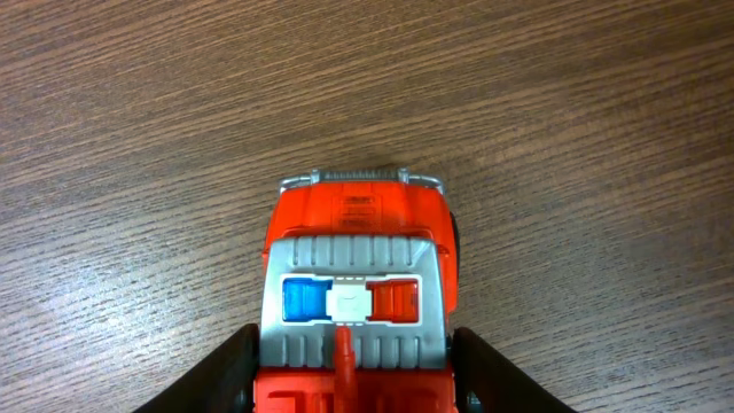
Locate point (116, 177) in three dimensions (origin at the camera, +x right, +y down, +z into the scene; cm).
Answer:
(-10.3, -1.2, 15.4)

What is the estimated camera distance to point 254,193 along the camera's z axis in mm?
152

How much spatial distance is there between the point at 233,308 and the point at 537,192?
0.429 feet

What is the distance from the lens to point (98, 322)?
0.152 metres

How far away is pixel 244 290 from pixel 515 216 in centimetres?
11.3

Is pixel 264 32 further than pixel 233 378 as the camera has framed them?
Yes

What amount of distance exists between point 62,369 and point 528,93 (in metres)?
0.222

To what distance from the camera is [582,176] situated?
14.7cm

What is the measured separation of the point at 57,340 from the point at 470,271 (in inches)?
6.77

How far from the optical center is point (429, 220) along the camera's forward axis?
0.314ft

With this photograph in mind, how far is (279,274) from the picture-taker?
85 mm

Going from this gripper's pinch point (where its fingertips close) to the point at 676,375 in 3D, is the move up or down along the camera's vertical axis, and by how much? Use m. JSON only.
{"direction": "down", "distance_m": 0.031}

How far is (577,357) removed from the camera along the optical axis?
14.4cm

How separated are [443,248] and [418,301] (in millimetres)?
17

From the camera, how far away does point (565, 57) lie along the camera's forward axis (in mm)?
150

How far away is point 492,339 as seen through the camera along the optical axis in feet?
0.479

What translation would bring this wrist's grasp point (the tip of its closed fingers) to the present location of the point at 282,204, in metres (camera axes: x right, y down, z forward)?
(-0.022, -0.035, 0.005)

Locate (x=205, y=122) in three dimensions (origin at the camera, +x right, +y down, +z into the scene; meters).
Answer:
(-0.065, -0.034, 0.154)

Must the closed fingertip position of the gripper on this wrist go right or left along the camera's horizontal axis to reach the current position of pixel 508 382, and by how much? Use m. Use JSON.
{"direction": "right", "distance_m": 0.026}

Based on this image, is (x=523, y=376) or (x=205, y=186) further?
(x=205, y=186)

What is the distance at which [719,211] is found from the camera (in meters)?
0.145

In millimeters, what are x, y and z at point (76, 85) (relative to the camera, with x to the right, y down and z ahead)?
(-122, -51, 157)

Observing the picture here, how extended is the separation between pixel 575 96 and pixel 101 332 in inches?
8.51

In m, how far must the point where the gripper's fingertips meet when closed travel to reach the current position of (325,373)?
0.016

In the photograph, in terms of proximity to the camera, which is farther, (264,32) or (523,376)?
(264,32)
